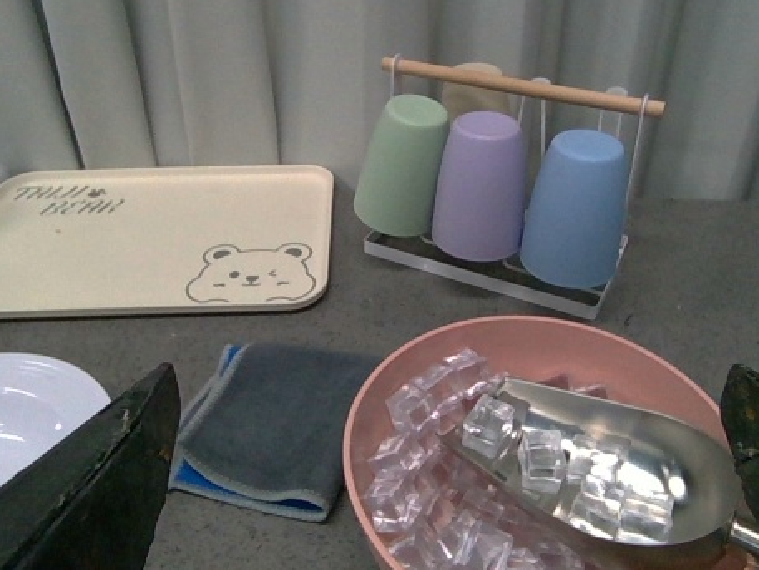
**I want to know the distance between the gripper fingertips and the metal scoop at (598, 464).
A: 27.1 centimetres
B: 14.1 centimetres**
A

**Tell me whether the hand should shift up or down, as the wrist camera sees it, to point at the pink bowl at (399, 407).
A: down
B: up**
A

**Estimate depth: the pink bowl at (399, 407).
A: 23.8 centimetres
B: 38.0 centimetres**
B

